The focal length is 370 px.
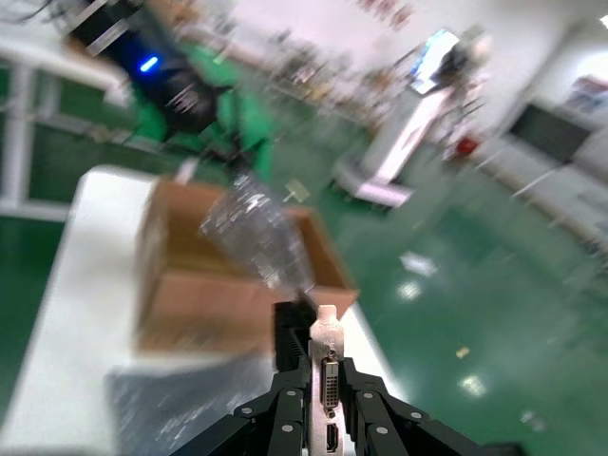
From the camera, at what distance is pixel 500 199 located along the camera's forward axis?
6.284 m

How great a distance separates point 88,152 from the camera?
2254mm

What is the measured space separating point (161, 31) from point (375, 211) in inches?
128.25

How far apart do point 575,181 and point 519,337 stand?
15.003 feet

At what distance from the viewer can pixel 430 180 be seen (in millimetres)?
5403

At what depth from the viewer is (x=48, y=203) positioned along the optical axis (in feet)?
5.726

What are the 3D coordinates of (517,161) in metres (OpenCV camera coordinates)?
(3.833, -1.261, 6.703)

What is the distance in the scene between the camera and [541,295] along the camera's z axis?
11.821ft

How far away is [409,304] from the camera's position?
242.4cm

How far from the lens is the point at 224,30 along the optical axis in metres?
5.408

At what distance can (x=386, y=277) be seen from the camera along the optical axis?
2.582 metres

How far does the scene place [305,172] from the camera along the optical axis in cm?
357.0

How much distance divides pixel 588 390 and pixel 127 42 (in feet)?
10.775

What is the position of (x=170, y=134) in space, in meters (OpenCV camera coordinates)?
(-0.154, -0.109, 0.422)

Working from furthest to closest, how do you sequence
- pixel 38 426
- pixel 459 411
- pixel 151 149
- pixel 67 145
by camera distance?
pixel 151 149 → pixel 67 145 → pixel 459 411 → pixel 38 426

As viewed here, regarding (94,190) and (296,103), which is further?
(296,103)

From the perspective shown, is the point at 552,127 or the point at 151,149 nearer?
the point at 151,149

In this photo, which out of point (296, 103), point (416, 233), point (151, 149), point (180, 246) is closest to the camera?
point (180, 246)

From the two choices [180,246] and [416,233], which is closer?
[180,246]

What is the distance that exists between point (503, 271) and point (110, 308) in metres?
3.857

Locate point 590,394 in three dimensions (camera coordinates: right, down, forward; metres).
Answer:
(1.930, 1.115, 2.498)

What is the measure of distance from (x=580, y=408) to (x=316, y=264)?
254.9cm

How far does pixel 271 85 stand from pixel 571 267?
5.007 m
